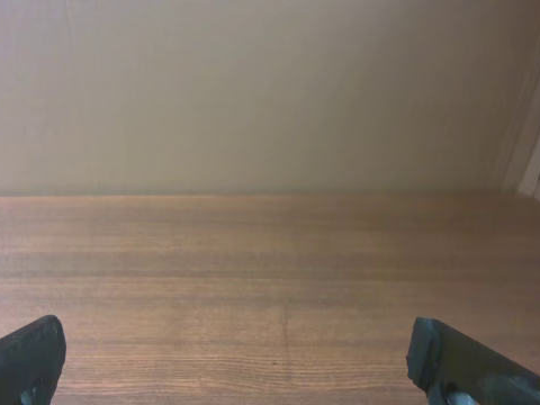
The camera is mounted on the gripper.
> distance from camera to the spot at 110,330? Answer in a sentence.
The estimated depth of the spot at 110,330 from the camera is 0.335 m.
> How far away does the spot at 109,367 sit from the point where this was shot? Answer in a sentence.
The distance from the camera to the spot at 109,367 is 0.298 m.
> Looking at this photo, what's the depth of the spot at 341,361? Answer in a sentence.
From where the picture was taken, the spot at 341,361 is about 0.319 m away.
> If you measured straight from the spot at 293,386 to the spot at 279,218 with a ruler, what would you get? Answer in a sentence.
The distance of the spot at 293,386 from the spot at 279,218 is about 0.287 m.
> How far from the camera would you say the spot at 279,218 is? Answer in a sentence.
Judging by eye, the spot at 279,218 is 0.553 m from the camera.
